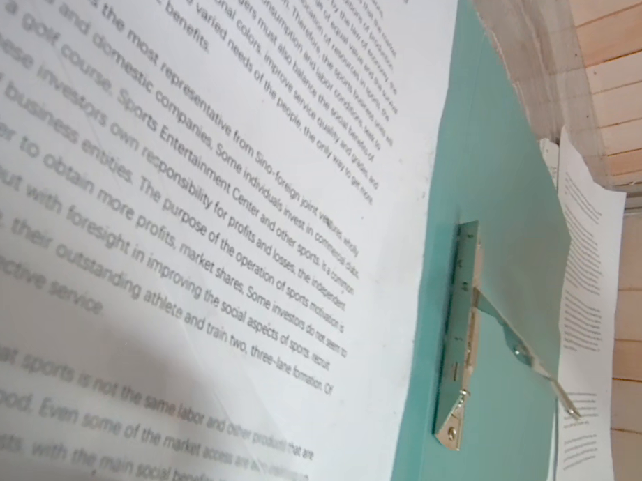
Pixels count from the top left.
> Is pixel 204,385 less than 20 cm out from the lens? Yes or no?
Yes
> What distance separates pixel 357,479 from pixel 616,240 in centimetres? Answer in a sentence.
My estimate is 56.8 cm.
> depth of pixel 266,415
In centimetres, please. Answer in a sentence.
I'd estimate 11.9 cm.
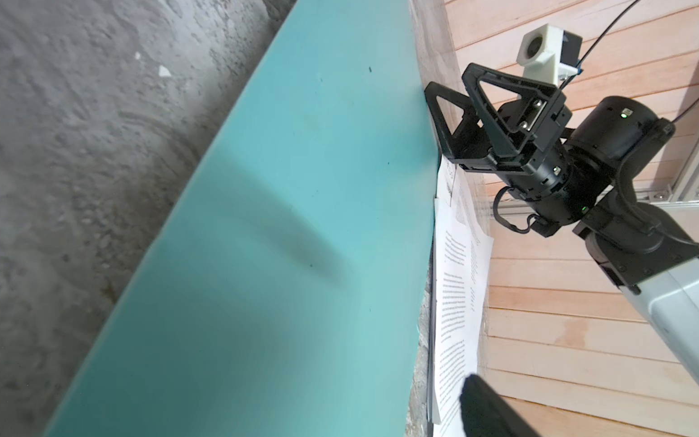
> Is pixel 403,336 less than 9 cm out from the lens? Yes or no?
No
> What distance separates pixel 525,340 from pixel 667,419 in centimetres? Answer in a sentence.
My estimate is 24.0 cm.
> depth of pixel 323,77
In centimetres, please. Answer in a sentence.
I'd estimate 13.8 cm.
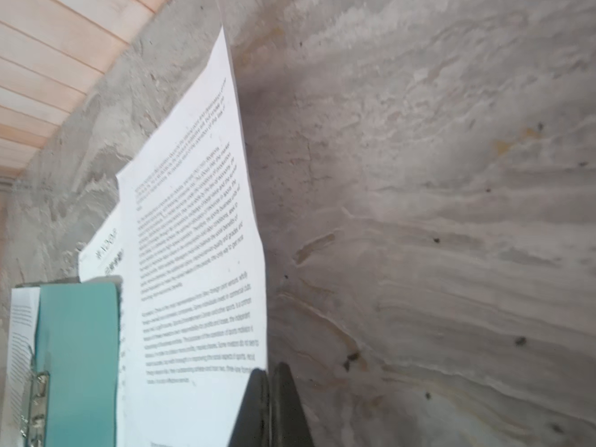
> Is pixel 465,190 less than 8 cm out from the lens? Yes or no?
No
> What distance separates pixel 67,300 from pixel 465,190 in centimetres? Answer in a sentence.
My estimate is 39.4 cm.
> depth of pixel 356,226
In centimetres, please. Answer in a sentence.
I'd estimate 12.9 cm.
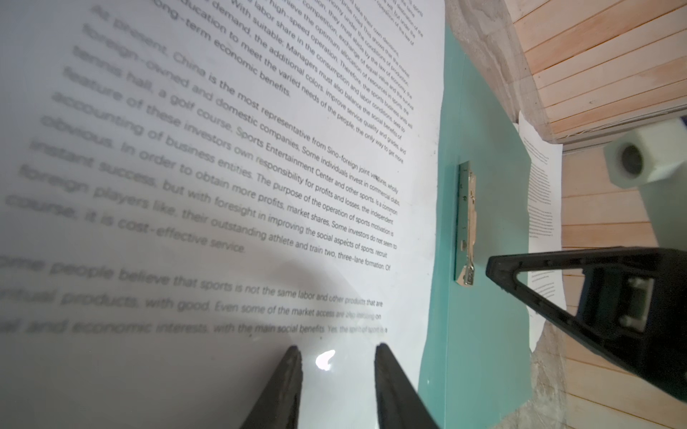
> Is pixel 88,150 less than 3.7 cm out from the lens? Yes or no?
No
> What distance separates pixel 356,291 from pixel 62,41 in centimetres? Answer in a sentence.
My estimate is 12.3 cm.
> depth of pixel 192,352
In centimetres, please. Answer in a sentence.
I'd estimate 7.4 cm.
